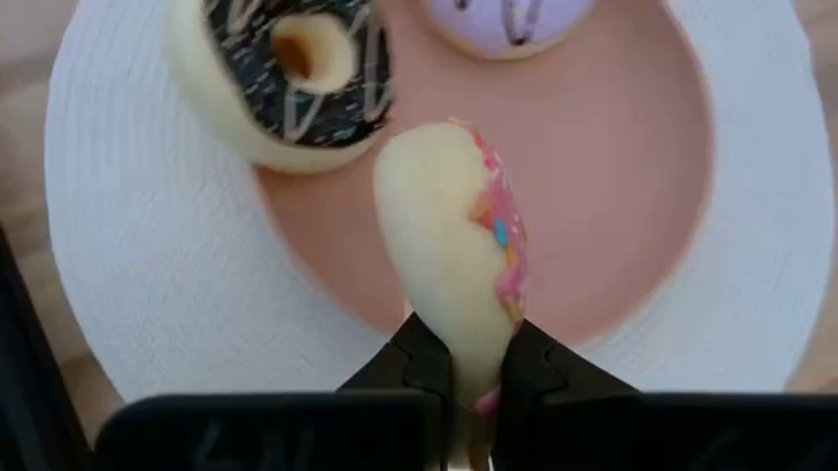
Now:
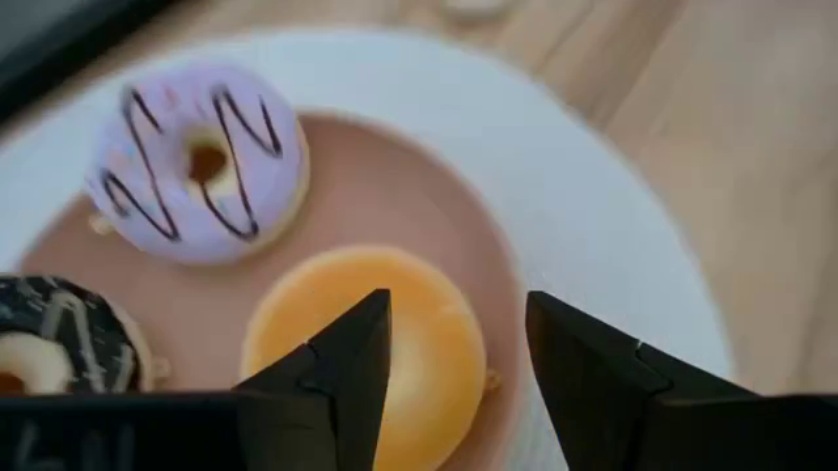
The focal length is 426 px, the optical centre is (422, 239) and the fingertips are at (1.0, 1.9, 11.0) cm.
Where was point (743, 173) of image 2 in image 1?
out of view
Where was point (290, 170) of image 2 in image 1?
[580, 4]
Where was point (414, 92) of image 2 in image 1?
out of view
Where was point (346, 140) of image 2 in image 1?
[629, 3]
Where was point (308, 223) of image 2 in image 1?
[550, 58]
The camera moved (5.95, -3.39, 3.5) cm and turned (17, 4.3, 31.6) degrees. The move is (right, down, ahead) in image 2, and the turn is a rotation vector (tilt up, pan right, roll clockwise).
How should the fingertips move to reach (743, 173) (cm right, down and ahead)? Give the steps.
Match in image 1: out of view, so can't triangulate
Estimated depth ≈ 21.5 cm
Right of the camera ≈ 16.4 cm
Down from the camera ≈ -3.4 cm
Offset = (right, down, depth) - fingertips = (16.4, -3.4, 21.5) - (1.0, 1.9, 11.0) = (15.4, -5.3, 10.5) cm
Would closing now pinch that exact spot? no
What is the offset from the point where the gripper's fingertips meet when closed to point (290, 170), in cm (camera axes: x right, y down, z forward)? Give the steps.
Match in image 1: (580, 4)
Lens distortion: small
With the camera's turn undone = (580, 4) rotated by (-17, -4.3, -31.6) degrees = (435, 114)
Shift in x = 435 - 290 = 145 px
Pixels from centre = 435 - 422 = 13 px
Depth = (focal length × move right - pixels from centre × move ahead) / shift = (426 × 5.95 - 13 × 3.5) / 145 = (2534.7 - 45.5) / 145 = 2489.2 / 145 = 17.2 cm
Right of the camera = (x - centre x) × depth / focal length = (290 - 422) × 17.2 / 426 = -5.3 cm
Down from the camera = (y - centre y) × depth / focal length = (170 - 239) × 17.2 / 426 = -2.8 cm
Offset = (right, down, depth) - fingertips = (-5.3, -2.8, 17.2) - (1.0, 1.9, 11.0) = (-6.3, -4.7, 6.2) cm
Would closing now pinch that exact spot? no
